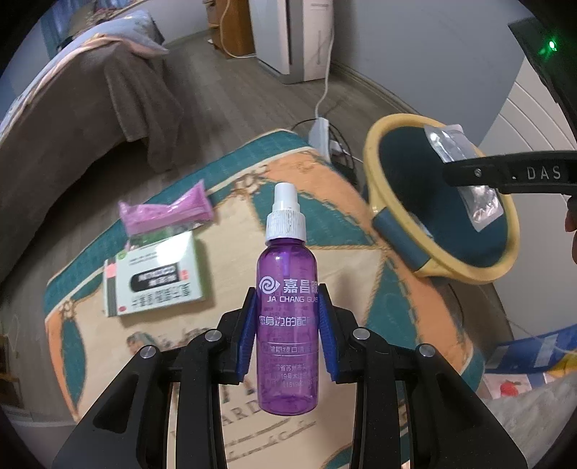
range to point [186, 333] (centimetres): 18.7
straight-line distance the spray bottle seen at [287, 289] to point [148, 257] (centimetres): 17.7
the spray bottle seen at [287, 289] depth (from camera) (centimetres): 9.8
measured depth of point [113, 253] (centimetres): 21.5
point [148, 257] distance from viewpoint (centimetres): 19.8
